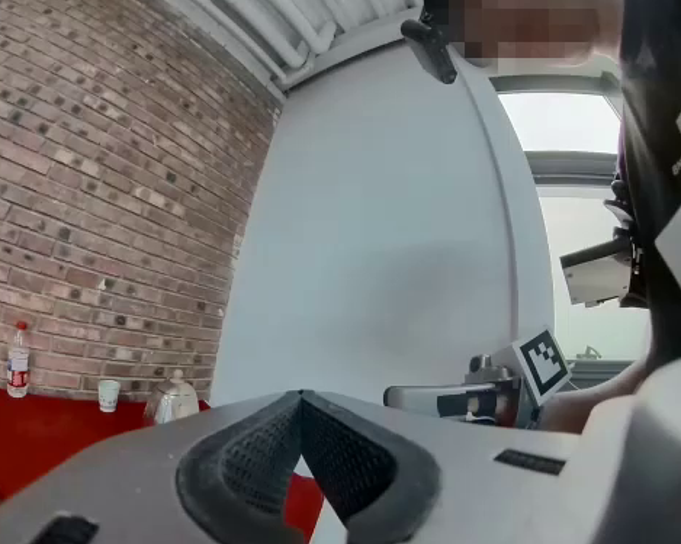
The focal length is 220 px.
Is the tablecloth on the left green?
No, the surface on the left is red.
Say the depth of the small cup at [109, 393]. Round it.
36 cm
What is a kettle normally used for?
Heating and pouring water
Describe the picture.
A wide-angle view past a dark gripper shows a brick wall, a red surface with a bottle, a cup and a metal kettle, and another device with a black-and-white marker held by a person on the right.
What depth would a depth sensor at the camera report for the spot at pixel [388, 350]? Round it.
60 cm
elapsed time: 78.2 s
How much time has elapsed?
78.2 s
